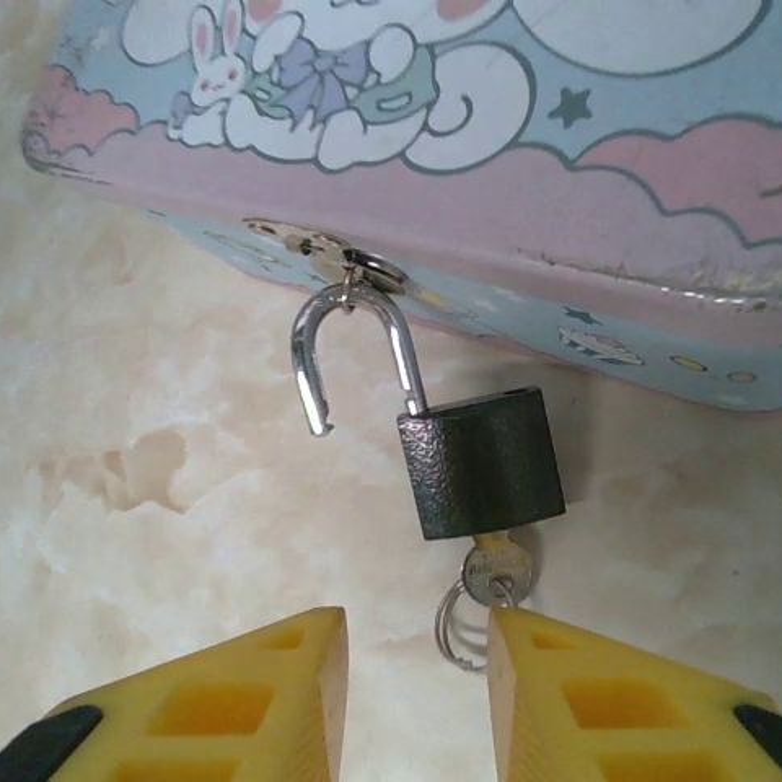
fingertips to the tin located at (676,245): 6.4 cm.
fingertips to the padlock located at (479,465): 4.7 cm.
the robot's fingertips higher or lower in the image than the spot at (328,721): Higher.
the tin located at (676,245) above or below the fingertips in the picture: Above.
